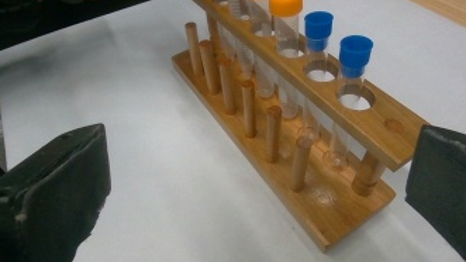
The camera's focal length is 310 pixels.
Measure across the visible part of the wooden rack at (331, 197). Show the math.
True size ≈ 23.9 cm
Edges: (184, 52), (392, 198)
Size in the image = √((392 − 184)² + (198 − 52)²) = 254 px
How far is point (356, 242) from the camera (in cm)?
21.1
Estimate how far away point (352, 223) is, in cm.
20.5
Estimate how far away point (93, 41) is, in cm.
39.4
